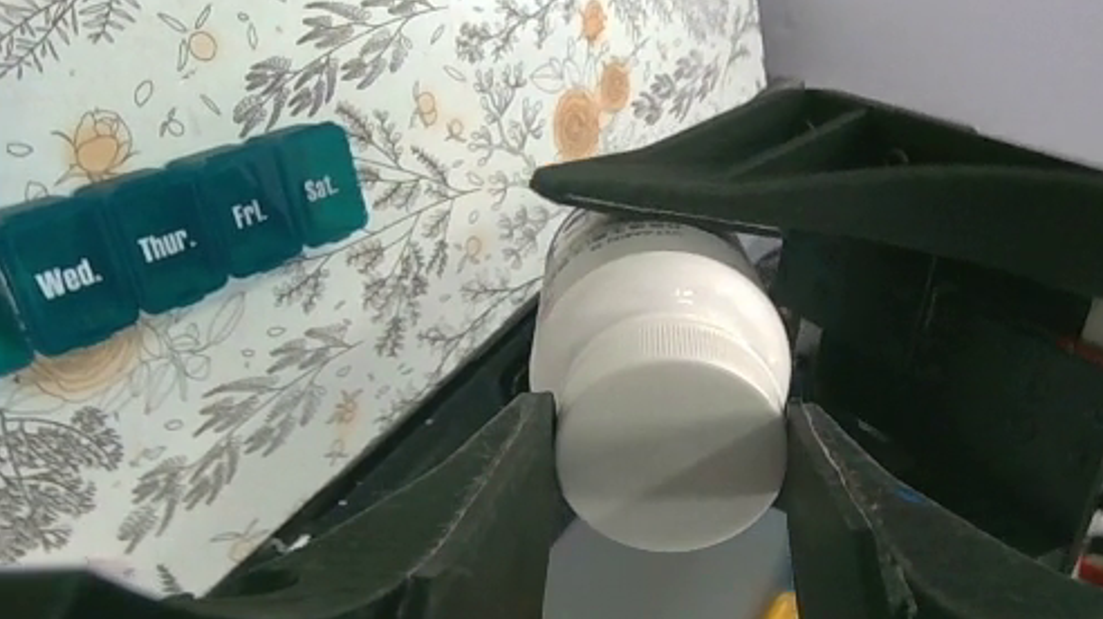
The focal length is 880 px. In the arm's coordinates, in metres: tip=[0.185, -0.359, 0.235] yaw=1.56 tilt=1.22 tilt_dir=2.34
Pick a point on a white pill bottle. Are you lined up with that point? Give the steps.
White pill bottle: pixel (660, 339)
Going straight down, the gripper lands at: (671, 419)
Gap right in the image ≈ -0.007 m
Gap up in the image ≈ 0.015 m
Image right, in the arm's axes = (cos(yaw), sin(yaw)) = (cos(1.56), sin(1.56)) = (0.011, 1.000)
Image up, in the arm's axes = (-sin(yaw), cos(yaw)) = (-1.000, 0.011)
Move = gap right * image right + gap up * image up = -0.007 * (0.011, 1.000) + 0.015 * (-1.000, 0.011) = (-0.015, -0.007) m
Target = tip + move = (0.185, -0.359) + (-0.015, -0.007) = (0.170, -0.366) m
Length of the move = sqrt((-0.015)^2 + (-0.007)^2) = 0.017 m
Lined up (within 0.02 m)? 0.017 < 0.02, so yes
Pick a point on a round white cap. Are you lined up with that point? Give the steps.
Round white cap: pixel (669, 407)
Going straight down, the gripper lands at: (671, 419)
Gap right in the image ≈ -0.009 m
Gap up in the image ≈ 0.004 m
Image right, in the arm's axes = (cos(yaw), sin(yaw)) = (cos(1.56), sin(1.56)) = (0.011, 1.000)
Image up, in the arm's axes = (-sin(yaw), cos(yaw)) = (-1.000, 0.011)
Move = gap right * image right + gap up * image up = -0.009 * (0.011, 1.000) + 0.004 * (-1.000, 0.011) = (-0.004, -0.009) m
Target = tip + move = (0.185, -0.359) + (-0.004, -0.009) = (0.181, -0.368) m
Length of the move = sqrt((-0.004)^2 + (-0.009)^2) = 0.010 m
Lined up (within 0.02 m)? 0.010 < 0.02, so yes
